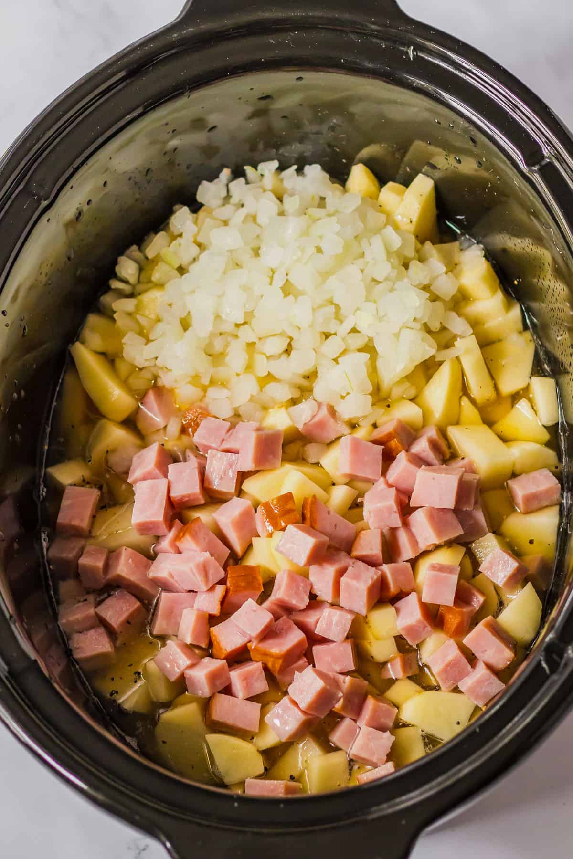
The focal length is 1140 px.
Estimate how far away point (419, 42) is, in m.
0.408
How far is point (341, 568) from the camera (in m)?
0.410
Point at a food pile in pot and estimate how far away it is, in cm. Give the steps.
Pixel: (304, 485)
Edge pixels: (282, 794), (321, 171)
Span in the image = √((321 - 282)² + (794 - 171)²) = 624 px
Actual span ≈ 23.6 cm
Depth = focal length · actual span / span in the image = 1140 · 23.6 / 624 = 43.1 cm
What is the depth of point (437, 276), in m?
0.456
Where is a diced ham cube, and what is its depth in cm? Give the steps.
Pixel: (360, 588)
Edge pixels: (355, 611), (365, 563)
Span in the image = √((365 - 355)² + (611 - 563)²) = 49 px
Actual span ≈ 1.7 cm
Depth = focal length · actual span / span in the image = 1140 · 1.7 / 49 = 39.6 cm
